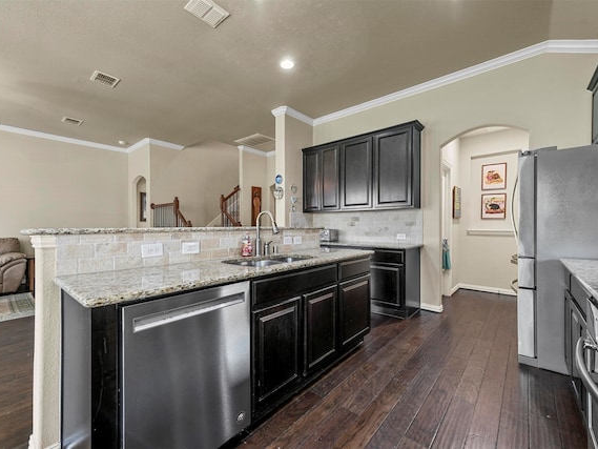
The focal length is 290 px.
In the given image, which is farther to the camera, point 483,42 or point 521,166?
point 483,42

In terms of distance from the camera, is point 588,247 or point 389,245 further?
point 389,245

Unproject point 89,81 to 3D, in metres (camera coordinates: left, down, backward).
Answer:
(2.71, -1.85, -3.57)

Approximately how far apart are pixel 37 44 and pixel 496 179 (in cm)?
646

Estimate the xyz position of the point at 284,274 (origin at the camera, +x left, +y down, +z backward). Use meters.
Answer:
(0.10, 0.33, -1.84)

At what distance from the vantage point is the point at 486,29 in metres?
2.77

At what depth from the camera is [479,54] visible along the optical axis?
318 cm

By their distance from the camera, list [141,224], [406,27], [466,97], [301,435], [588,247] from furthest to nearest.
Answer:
1. [141,224]
2. [466,97]
3. [406,27]
4. [588,247]
5. [301,435]

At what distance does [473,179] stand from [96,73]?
5.93 metres

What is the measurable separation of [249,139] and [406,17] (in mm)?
3988

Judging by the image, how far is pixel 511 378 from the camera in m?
2.21

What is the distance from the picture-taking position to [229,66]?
129 inches

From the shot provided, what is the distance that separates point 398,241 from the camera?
4124 mm

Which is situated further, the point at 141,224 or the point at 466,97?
the point at 141,224

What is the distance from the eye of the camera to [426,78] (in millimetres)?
3672

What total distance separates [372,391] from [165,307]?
158 centimetres

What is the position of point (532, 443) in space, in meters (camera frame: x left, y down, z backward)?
(-1.24, 1.17, -1.58)

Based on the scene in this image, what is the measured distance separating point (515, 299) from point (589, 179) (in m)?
2.84

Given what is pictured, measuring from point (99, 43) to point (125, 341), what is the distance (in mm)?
3159

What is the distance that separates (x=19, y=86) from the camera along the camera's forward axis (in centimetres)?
370

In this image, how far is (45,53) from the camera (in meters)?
2.95

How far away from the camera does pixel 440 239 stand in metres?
3.80

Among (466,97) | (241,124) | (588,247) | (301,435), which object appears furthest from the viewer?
(241,124)
